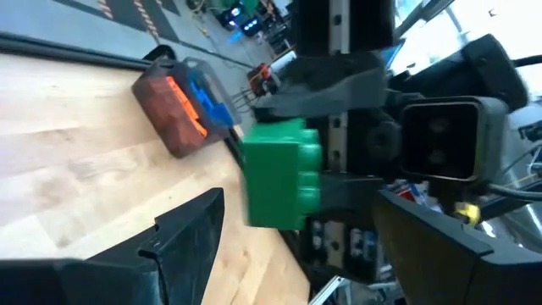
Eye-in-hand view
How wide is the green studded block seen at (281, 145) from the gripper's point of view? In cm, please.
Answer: Approximately 2.7 centimetres
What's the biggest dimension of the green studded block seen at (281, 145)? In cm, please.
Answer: Approximately 4.1 centimetres
